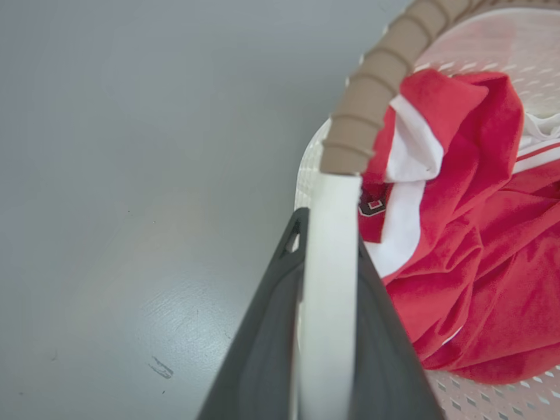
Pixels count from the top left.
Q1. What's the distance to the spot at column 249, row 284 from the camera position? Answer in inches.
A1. Roughly 8.8 in.

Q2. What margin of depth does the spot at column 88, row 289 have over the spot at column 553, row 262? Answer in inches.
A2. I'd say 1.6 in.

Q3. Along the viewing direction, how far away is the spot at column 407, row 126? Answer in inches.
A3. Somewhere near 4.1 in.

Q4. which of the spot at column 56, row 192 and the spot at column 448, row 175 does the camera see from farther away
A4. The spot at column 56, row 192 is further away.

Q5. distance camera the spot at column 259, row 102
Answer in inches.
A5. Somewhere near 7.9 in.

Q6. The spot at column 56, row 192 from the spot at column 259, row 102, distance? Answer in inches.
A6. Somewhere around 5.7 in.

